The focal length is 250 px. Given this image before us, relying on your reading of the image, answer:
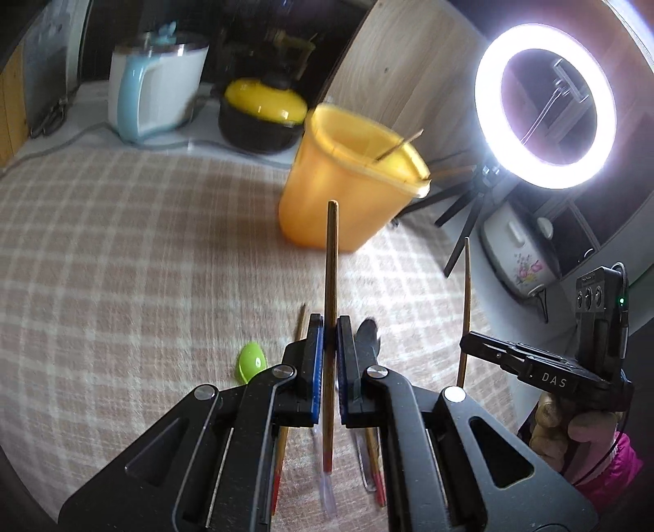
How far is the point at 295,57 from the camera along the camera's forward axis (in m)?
0.42

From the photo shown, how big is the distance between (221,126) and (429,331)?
17.70 inches

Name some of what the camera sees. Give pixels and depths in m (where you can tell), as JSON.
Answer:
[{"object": "rice cooker", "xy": [515, 253], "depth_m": 0.488}, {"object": "yellow bin", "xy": [343, 196], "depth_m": 0.241}, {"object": "yellow-lidded pot", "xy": [261, 110], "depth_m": 0.311}, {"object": "kettle", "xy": [155, 94], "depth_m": 0.237}, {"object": "ring light", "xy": [545, 106]}]

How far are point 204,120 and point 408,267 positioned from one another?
0.45 metres

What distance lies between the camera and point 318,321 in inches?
4.64

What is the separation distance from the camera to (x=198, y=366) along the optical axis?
0.18 metres

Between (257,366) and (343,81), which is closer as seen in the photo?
(257,366)

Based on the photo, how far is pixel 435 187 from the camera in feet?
2.19

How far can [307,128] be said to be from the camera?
0.22m

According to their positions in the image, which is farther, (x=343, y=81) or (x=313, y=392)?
(x=343, y=81)

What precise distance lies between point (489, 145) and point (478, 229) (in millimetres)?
422

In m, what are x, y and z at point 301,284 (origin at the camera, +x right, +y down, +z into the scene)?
(-0.030, 0.029, 0.281)

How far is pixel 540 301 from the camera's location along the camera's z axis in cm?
67.2

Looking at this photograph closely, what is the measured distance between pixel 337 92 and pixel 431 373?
1.652ft

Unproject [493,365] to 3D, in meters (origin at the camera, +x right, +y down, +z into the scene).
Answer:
(0.298, 0.191, 0.353)

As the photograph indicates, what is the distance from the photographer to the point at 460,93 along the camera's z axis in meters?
0.45

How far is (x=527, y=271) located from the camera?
1.561ft

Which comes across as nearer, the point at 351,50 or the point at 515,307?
the point at 351,50
